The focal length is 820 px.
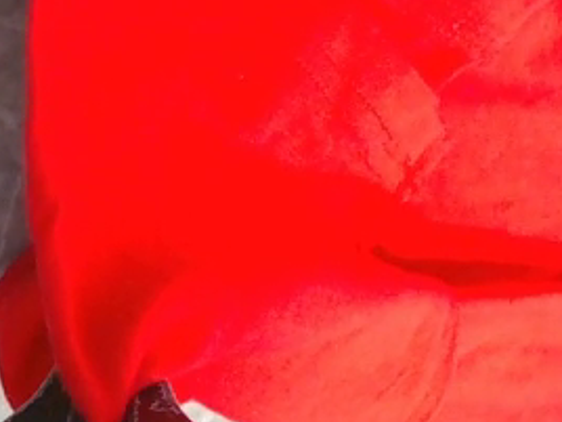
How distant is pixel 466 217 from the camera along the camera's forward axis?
0.271 m

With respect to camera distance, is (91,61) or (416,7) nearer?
(91,61)

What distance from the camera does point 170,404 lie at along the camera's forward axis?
0.347ft

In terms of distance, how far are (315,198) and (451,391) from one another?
135 mm

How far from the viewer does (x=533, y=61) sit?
0.821 feet

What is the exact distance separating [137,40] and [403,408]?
17.9 cm

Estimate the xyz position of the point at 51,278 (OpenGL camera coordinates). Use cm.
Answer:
(-4.2, -1.2, -14.6)

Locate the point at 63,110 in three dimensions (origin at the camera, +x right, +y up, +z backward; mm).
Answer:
(-42, 20, -157)

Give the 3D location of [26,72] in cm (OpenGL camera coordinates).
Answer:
(-4.9, 2.7, -15.6)

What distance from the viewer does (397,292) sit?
242 millimetres

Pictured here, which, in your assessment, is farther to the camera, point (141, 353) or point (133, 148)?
point (133, 148)

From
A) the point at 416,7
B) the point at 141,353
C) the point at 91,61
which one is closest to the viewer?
the point at 141,353

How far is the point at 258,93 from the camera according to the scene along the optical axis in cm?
18.6

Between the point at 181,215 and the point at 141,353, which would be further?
the point at 181,215

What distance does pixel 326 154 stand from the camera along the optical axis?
0.680 feet

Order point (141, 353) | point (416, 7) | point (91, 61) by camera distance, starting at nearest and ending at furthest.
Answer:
point (141, 353) → point (91, 61) → point (416, 7)

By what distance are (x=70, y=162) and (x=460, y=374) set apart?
19.8 cm

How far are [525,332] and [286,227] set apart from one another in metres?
0.150

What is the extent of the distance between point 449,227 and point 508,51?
5.7 centimetres

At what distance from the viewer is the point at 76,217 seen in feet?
0.512

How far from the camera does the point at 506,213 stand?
0.929 ft

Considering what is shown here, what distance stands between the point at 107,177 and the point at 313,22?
0.192 ft

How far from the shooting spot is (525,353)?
0.328m
